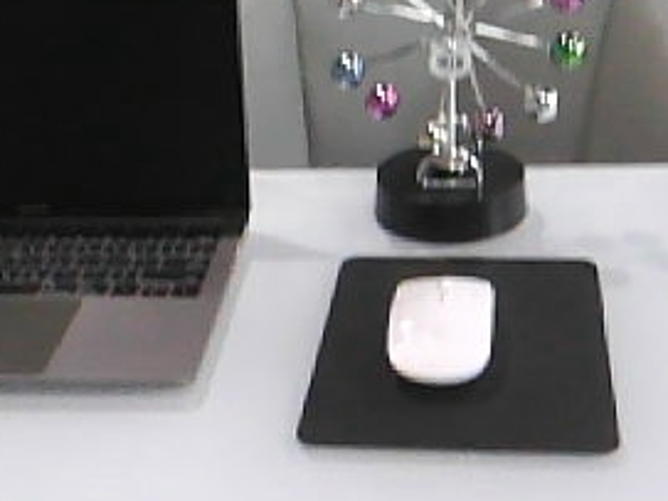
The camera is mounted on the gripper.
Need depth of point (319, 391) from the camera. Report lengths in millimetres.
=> 654 millimetres
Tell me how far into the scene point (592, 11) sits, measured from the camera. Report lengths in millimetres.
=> 1009 millimetres
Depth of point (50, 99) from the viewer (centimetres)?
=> 82.6 centimetres
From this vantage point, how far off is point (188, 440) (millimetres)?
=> 625 millimetres
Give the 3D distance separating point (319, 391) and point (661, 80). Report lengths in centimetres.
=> 45.6 centimetres
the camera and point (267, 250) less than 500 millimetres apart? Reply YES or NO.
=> NO
